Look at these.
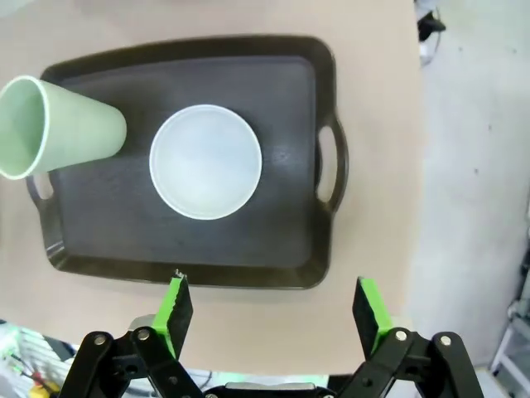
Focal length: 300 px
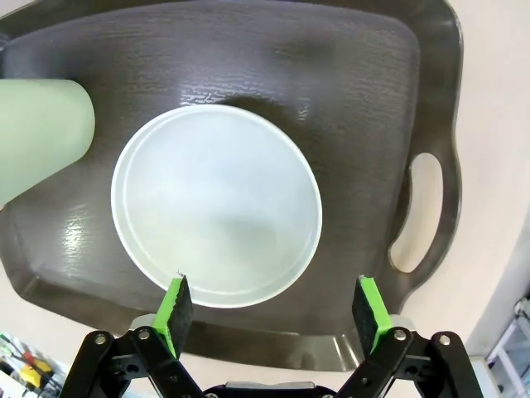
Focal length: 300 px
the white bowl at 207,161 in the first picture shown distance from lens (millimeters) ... 328
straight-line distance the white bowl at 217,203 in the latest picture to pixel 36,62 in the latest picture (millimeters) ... 191
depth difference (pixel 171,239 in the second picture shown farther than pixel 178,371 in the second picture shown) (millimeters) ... 108
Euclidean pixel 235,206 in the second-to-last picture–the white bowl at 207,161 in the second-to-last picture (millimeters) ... 67
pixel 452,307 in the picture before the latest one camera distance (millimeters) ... 1363
